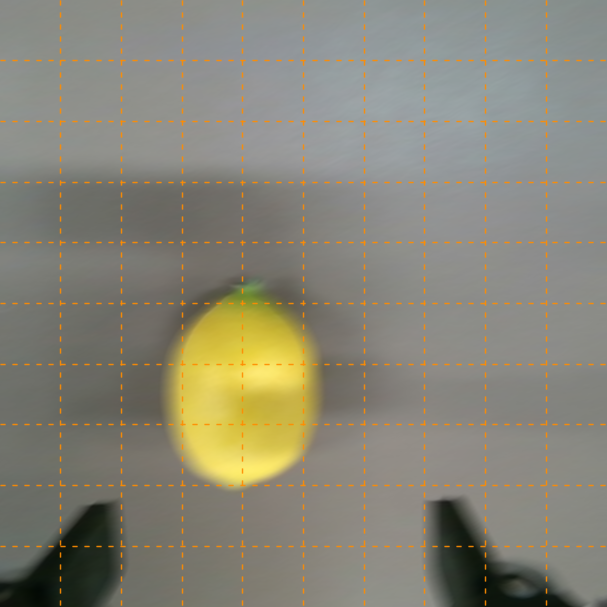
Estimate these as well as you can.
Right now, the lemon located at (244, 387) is 6 centimetres from the gripper tips.
